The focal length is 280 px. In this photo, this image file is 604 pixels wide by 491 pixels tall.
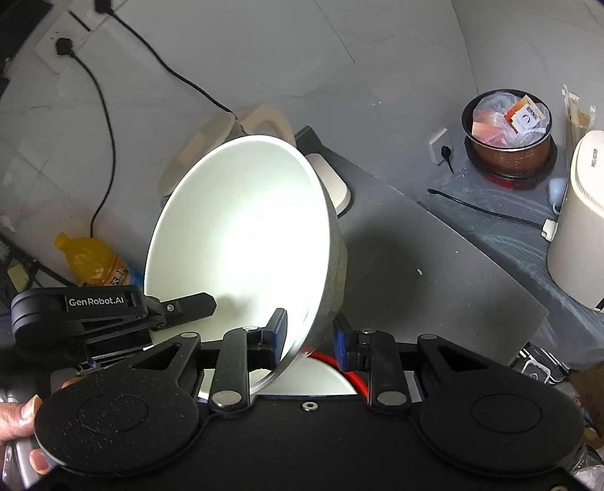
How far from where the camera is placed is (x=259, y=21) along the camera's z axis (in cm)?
34.7

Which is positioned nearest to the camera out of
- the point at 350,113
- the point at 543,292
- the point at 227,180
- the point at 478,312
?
the point at 227,180

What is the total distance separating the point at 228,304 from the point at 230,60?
1.323 feet

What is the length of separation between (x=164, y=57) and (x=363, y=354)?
1.566 ft

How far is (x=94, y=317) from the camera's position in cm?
11.3

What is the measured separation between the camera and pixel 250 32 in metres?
0.354

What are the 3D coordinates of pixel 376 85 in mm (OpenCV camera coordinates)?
(142, -350, 513)

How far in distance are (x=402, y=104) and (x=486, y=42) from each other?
322 millimetres

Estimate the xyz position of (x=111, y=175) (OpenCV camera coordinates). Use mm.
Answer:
(-343, -130, 384)

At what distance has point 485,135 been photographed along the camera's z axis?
47.6 cm

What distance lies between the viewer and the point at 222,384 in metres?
0.061

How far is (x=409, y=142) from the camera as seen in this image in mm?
645

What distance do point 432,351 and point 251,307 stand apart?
13.4cm

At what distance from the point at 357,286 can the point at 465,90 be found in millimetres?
702

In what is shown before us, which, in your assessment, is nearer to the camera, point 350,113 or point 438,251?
point 438,251

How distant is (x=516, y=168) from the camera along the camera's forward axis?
0.448m

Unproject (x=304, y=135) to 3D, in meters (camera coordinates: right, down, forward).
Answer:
(-0.010, -0.217, 0.500)

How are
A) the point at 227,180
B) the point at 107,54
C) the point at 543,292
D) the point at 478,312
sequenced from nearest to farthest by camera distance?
the point at 227,180, the point at 478,312, the point at 107,54, the point at 543,292

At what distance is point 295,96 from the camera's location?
0.461 metres

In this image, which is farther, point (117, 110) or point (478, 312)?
point (117, 110)

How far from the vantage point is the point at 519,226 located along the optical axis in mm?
455

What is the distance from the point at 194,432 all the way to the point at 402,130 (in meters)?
0.703

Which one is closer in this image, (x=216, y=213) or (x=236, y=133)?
(x=216, y=213)
